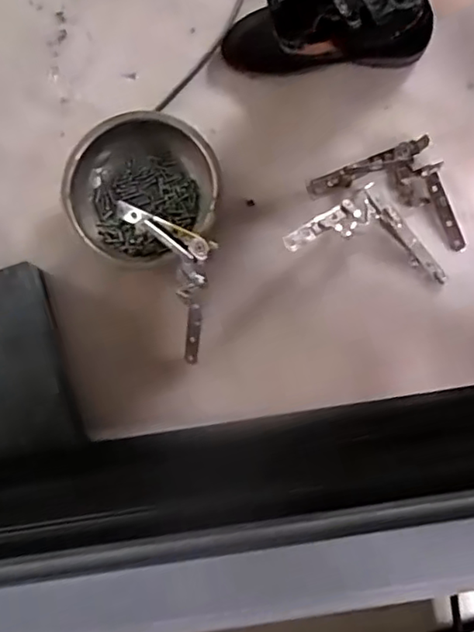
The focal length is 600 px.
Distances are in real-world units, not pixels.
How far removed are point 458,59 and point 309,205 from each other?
28.5cm

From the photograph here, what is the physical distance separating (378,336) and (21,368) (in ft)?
1.330

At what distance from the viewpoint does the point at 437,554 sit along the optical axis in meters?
0.280

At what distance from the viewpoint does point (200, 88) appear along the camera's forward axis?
74.9cm

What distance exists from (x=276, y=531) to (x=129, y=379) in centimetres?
42.9

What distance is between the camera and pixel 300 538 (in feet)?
0.916

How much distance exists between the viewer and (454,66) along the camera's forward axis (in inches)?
30.92

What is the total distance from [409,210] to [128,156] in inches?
13.83

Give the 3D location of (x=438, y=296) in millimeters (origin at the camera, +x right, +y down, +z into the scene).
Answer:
(235, -28, 738)

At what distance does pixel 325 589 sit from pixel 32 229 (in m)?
0.571

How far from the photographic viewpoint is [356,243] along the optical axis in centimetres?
72.1

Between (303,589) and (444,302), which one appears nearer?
(303,589)

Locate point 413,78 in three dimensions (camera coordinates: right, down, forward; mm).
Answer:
(226, -314, 785)

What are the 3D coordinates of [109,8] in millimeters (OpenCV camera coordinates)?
(-176, -425, 778)

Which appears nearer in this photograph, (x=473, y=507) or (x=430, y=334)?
(x=473, y=507)

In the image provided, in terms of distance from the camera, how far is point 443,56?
78.6 centimetres

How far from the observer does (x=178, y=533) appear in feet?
0.959

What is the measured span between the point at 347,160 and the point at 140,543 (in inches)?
22.93

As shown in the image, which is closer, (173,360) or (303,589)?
(303,589)

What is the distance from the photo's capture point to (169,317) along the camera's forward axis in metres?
0.686

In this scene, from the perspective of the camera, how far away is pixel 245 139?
2.455 ft
